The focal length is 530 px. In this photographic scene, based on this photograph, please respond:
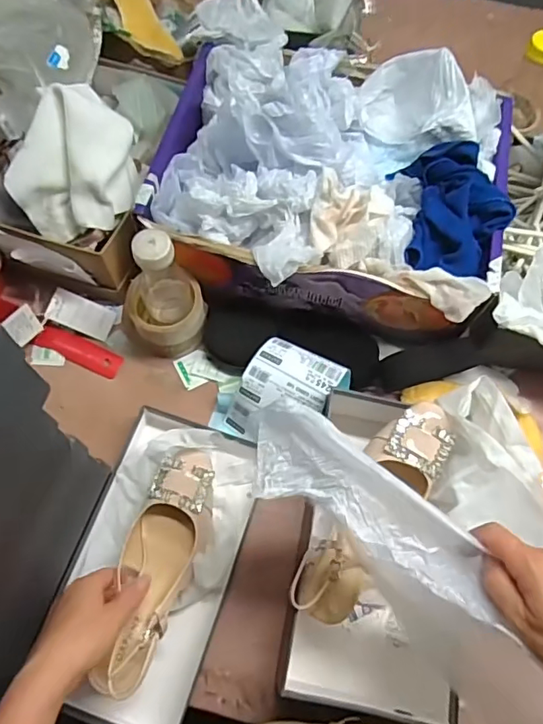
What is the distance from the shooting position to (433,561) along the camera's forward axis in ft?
1.341

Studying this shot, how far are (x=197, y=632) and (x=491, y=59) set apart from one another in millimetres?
1061

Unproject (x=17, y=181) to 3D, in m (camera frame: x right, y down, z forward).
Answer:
(-0.284, -0.202, 0.587)

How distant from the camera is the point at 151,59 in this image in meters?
0.730

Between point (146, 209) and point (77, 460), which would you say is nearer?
point (77, 460)

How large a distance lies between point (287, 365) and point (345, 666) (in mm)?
328

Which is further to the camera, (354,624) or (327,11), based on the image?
(327,11)

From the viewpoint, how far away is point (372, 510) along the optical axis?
415 mm

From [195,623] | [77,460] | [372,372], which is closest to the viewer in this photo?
[77,460]

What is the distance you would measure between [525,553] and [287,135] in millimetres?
470

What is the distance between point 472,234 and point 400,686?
0.488 metres

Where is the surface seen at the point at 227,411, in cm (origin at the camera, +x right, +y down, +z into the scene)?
(-5.3, 6.0, 63.7)

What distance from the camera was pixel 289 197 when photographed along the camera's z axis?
568 mm

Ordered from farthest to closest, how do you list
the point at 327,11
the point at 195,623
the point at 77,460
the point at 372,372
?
the point at 327,11 > the point at 372,372 > the point at 195,623 > the point at 77,460

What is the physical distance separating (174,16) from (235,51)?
0.238 meters

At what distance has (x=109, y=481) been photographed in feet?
1.896

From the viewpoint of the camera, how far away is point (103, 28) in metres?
0.733

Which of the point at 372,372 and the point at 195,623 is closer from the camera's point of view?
the point at 195,623

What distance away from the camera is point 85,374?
2.148 feet

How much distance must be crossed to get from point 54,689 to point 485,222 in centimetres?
59.1

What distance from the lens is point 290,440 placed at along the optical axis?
1.417 ft

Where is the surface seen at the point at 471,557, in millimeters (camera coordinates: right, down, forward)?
(158, 154, 415)

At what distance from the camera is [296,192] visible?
0.566 metres
